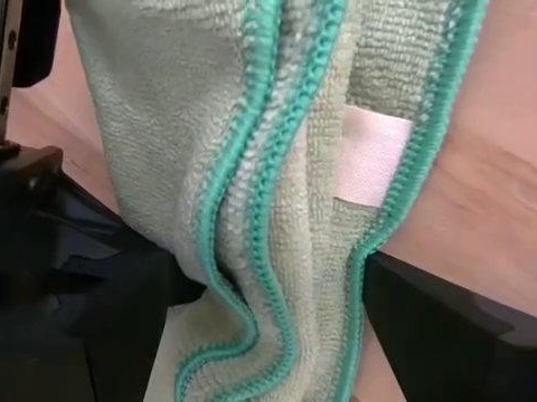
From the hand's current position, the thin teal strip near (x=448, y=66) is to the right.
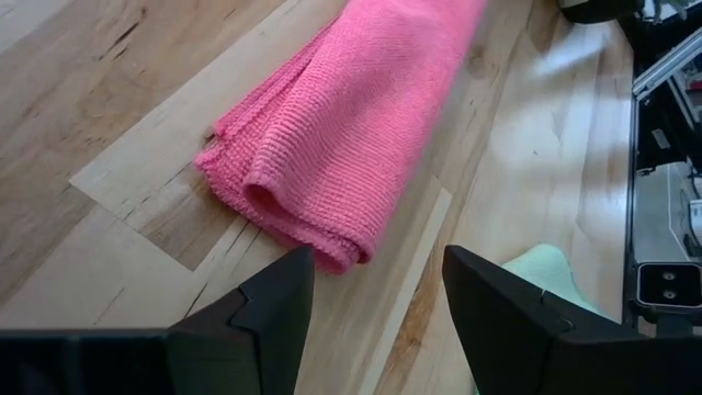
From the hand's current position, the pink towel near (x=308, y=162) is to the left.
